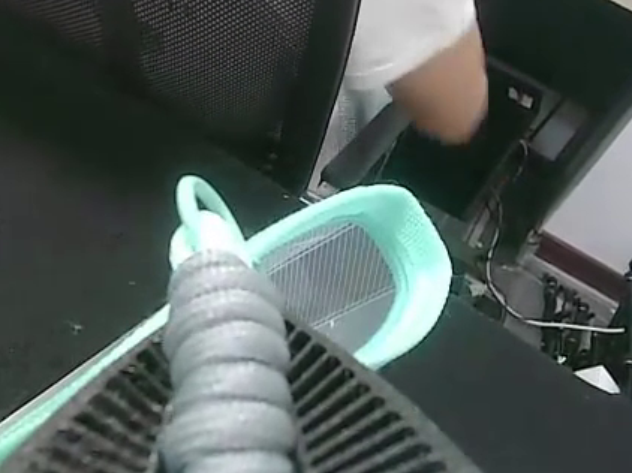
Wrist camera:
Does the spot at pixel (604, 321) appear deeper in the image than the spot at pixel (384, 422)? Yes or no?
yes
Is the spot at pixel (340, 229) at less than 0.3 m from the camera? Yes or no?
yes
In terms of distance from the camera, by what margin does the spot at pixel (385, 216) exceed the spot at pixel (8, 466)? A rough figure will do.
The spot at pixel (385, 216) is farther by 0.09 m.
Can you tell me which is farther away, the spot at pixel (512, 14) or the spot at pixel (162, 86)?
The spot at pixel (512, 14) is further away.
